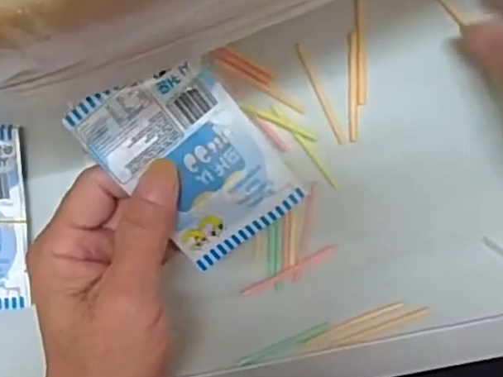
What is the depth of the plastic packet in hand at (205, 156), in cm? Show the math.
Opposite edges: (106, 90), (238, 247)
Real size: about 9.6 cm
Size in the image = sqrt((238 - 106)^2 + (247 - 90)^2) = 205 px
Focal length: about 650 px
Depth = focal length * real size / size in the image = 650 * 9.6 / 205 = 30.4 cm
